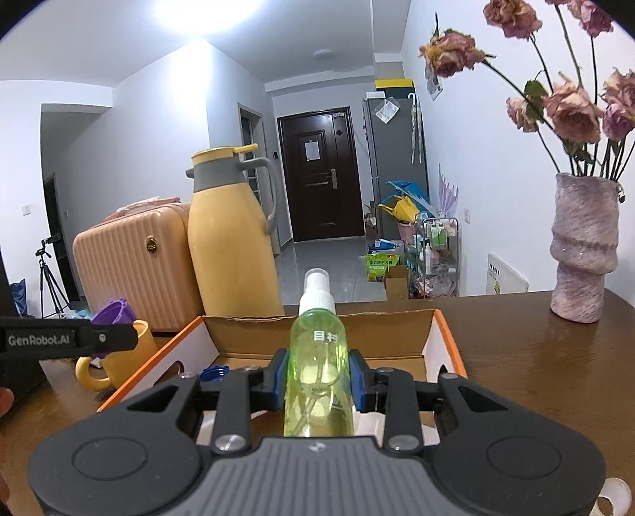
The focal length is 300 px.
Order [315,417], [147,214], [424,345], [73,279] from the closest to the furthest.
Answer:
[315,417] → [424,345] → [147,214] → [73,279]

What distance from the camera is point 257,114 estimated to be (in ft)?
11.345

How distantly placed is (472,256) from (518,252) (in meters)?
0.593

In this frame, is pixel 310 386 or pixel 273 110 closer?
pixel 310 386

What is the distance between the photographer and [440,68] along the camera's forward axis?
238mm

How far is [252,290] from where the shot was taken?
45.9 centimetres

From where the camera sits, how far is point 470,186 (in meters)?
1.439

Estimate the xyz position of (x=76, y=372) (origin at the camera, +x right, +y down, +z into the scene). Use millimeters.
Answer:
(-346, 122, 303)

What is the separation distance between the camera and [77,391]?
1.107ft

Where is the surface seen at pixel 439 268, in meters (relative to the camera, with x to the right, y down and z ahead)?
(0.825, -0.120, 1.899)

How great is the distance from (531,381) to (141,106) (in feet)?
11.714

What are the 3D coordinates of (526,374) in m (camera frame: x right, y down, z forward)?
(0.253, 0.107, 0.283)

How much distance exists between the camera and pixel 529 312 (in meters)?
0.414

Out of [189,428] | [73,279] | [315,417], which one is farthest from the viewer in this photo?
[73,279]

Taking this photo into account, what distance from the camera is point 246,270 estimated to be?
17.59 inches

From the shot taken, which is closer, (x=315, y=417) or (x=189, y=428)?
(x=189, y=428)

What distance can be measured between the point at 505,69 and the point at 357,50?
305.9 centimetres

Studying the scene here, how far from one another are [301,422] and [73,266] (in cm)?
476.5

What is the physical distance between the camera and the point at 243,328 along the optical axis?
39.4cm

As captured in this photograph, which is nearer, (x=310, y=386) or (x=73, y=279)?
(x=310, y=386)

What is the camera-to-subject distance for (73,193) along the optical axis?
277.5 centimetres

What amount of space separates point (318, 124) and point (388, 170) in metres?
2.091

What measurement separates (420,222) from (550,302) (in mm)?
1714
